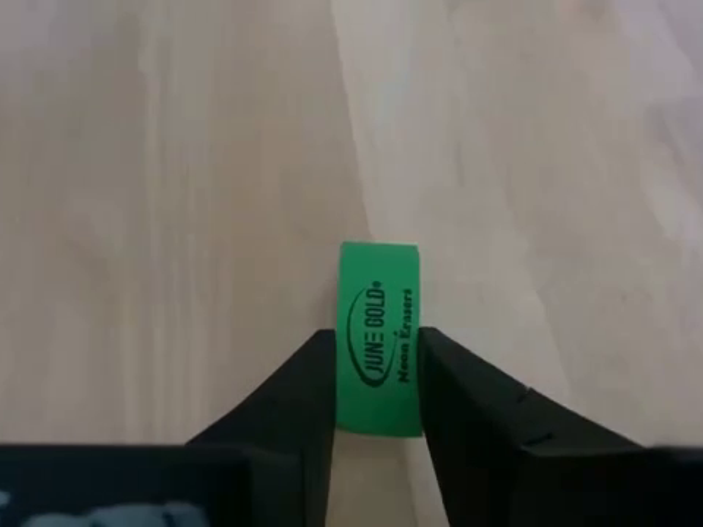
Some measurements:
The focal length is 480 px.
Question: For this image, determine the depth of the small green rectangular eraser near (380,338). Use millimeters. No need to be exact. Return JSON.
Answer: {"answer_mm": 107}

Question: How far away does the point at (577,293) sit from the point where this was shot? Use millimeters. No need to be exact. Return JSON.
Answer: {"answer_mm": 142}

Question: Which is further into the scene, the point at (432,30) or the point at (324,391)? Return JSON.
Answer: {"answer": "point at (432,30)"}

